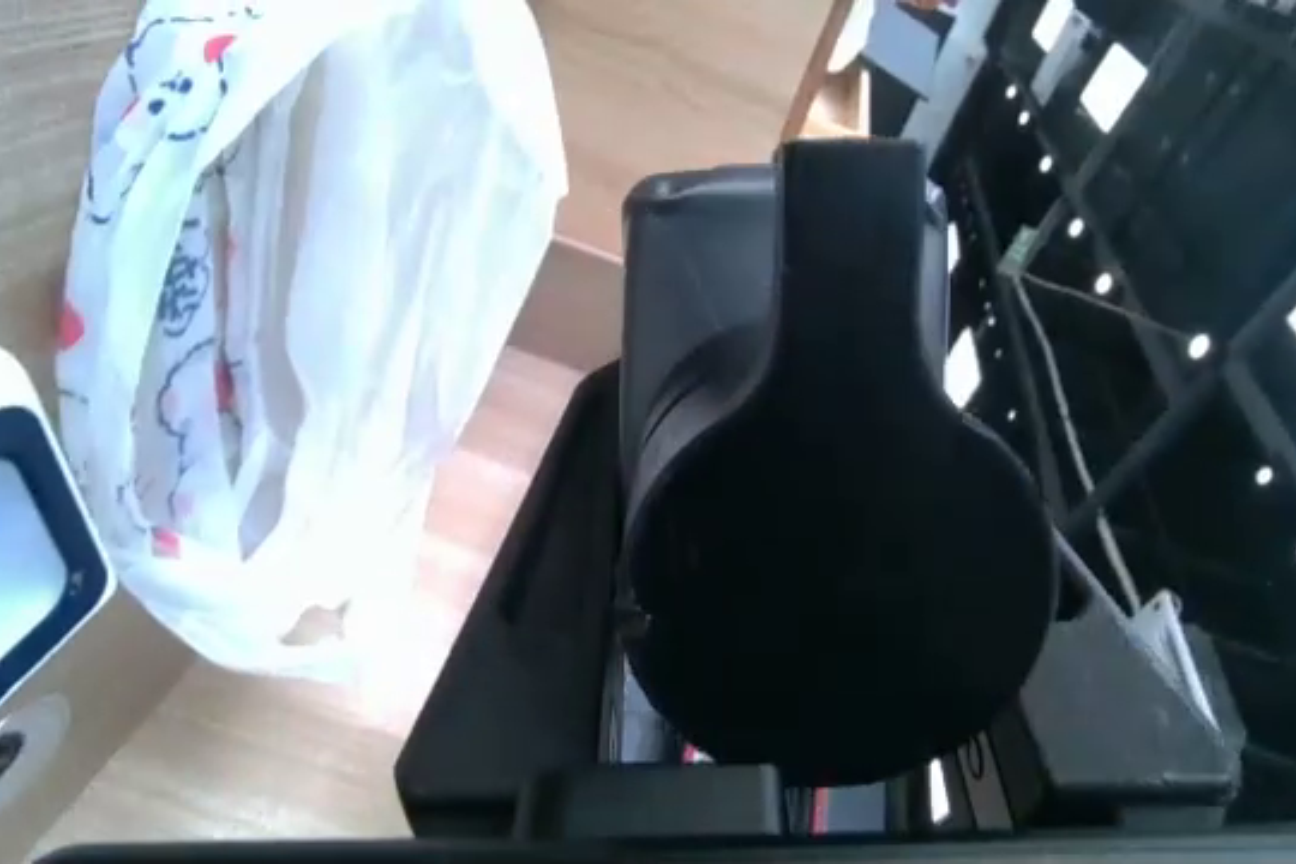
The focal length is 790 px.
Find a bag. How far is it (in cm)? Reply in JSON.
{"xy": [327, 313], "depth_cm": 43.7}
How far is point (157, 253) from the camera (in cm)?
26.7
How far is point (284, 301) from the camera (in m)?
0.429
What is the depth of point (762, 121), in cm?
71.3
